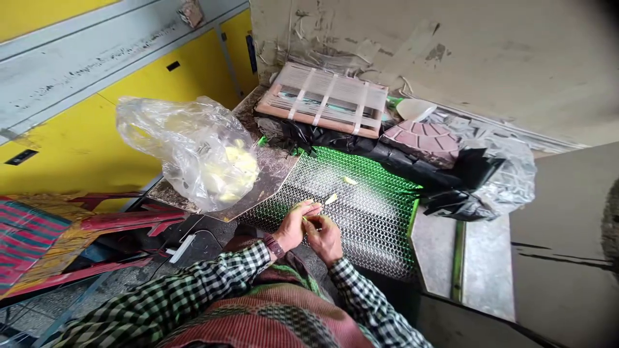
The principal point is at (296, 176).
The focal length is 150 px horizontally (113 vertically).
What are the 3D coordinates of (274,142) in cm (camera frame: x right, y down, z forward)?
(-6.6, -13.7, 45.6)

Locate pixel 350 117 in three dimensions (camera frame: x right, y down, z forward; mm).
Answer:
(141, -206, 397)

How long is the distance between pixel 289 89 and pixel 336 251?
53.4 centimetres

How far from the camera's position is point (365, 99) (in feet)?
1.296

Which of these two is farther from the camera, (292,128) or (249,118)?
(249,118)

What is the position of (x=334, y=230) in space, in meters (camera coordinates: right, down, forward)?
(0.087, 0.161, 0.345)

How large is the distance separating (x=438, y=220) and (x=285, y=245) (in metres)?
0.497

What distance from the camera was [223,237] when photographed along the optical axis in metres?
1.148

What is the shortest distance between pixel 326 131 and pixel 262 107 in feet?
0.541

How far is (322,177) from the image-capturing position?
0.516m

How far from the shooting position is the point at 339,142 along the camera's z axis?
38.2cm

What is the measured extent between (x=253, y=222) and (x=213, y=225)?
96.2 centimetres

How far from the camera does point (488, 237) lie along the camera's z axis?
46.8 cm

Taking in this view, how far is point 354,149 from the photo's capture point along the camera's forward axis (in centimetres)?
37.7

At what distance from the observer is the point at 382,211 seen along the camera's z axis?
0.498 m

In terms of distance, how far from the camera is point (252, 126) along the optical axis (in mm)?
501

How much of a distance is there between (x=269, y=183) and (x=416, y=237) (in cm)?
47.9

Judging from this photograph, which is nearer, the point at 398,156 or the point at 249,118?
the point at 398,156

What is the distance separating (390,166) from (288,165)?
0.959 feet

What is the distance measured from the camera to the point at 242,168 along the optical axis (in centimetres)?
42.3
